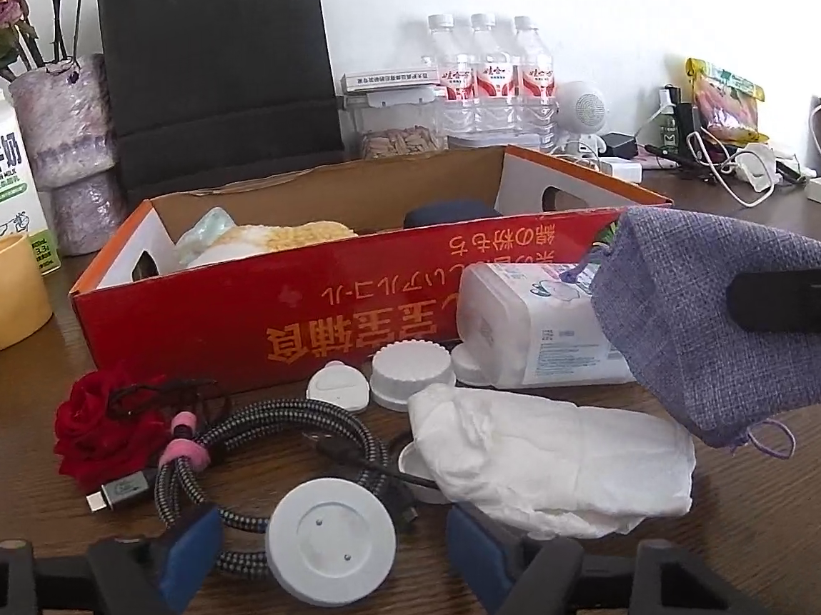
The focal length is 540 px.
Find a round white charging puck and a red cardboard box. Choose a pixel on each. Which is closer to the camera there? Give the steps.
Round white charging puck: pixel (330, 551), depth: about 15.4 cm
Red cardboard box: pixel (309, 303), depth: about 24.5 cm
Comparison: 15.4 < 24.5
Closer to the camera: round white charging puck
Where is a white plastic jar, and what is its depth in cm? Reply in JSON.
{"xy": [539, 324], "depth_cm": 19.7}
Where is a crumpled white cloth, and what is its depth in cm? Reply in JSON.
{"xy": [554, 467], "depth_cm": 16.2}
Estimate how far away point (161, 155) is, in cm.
54.3
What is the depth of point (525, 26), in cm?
57.4
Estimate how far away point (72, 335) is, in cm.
37.5
